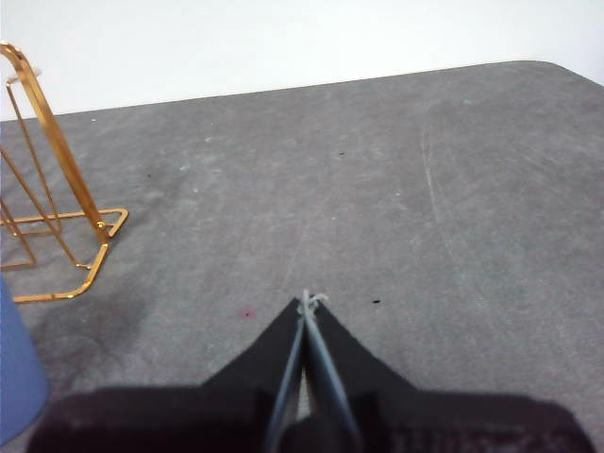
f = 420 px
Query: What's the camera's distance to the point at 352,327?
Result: ~10.8 inches
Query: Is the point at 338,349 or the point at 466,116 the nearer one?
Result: the point at 338,349
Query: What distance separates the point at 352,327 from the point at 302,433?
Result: ~7.7 inches
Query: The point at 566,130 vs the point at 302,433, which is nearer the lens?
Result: the point at 302,433
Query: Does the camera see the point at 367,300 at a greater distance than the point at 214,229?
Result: no
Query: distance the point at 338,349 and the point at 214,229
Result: ~12.0 inches
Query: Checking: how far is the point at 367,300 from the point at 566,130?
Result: ~13.8 inches
